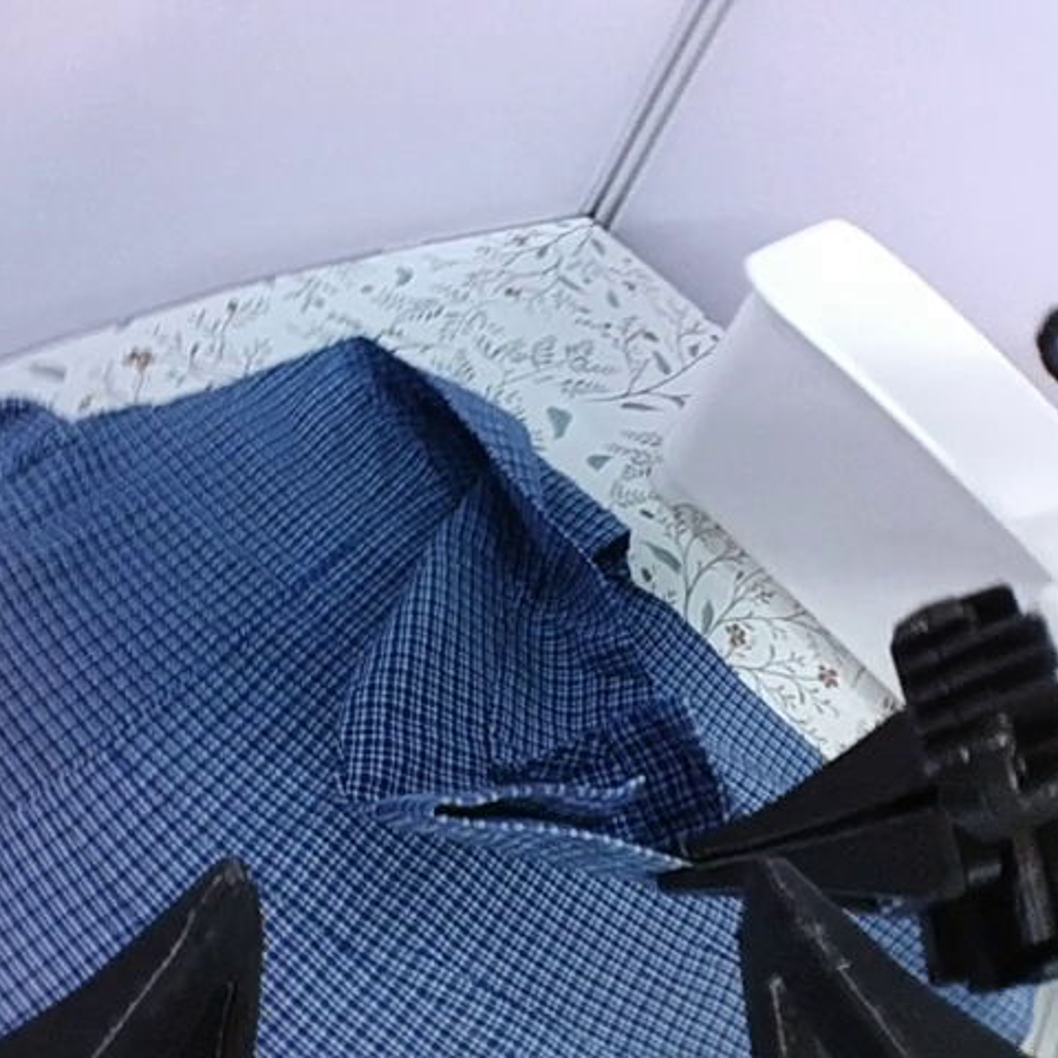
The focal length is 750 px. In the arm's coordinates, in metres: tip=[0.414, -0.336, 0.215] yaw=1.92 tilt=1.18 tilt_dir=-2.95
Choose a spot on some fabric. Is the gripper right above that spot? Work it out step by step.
Fabric: pixel (292, 622)
Where the gripper would land: (308, 989)
Offset right in the image ≈ -0.027 m
Offset up in the image ≈ 0.161 m
Image right, in the arm's axes = (cos(yaw), sin(yaw)) = (cos(1.92), sin(1.92)) = (-0.342, 0.940)
Image up, in the arm's axes = (-sin(yaw), cos(yaw)) = (-0.940, -0.342)
Move = offset right × image right + offset up × image up = -0.027 × (-0.342, 0.940) + 0.161 × (-0.940, -0.342) = (-0.142, -0.080) m
Target = tip + move = (0.414, -0.336) + (-0.142, -0.080) = (0.272, -0.416) m
Distance to move = √((-0.142)² + (-0.080)²) = 0.163 m
Lined up (within 0.02 m)? 0.163 ≥ 0.02, so no
